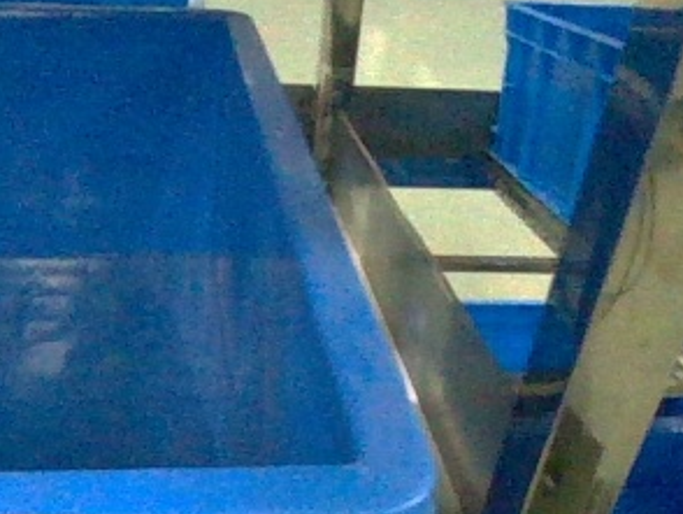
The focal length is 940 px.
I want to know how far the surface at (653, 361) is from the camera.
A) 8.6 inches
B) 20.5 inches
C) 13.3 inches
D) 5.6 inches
C)
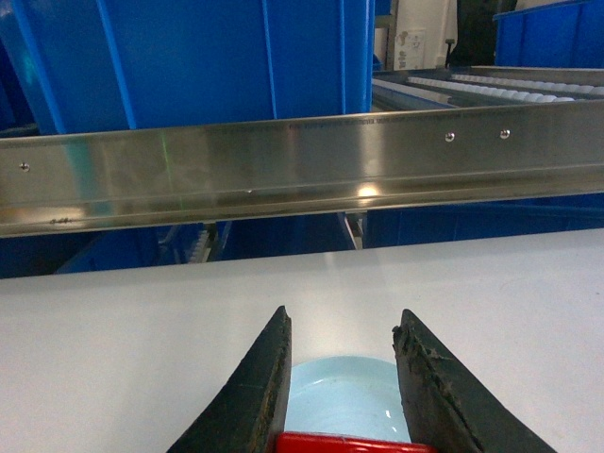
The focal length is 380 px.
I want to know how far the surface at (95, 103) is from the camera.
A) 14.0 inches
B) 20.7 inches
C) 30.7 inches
A)
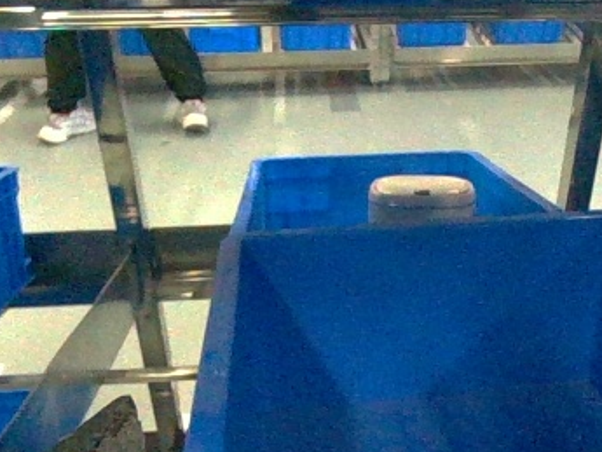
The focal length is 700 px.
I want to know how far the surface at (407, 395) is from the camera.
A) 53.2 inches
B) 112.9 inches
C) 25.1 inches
C)
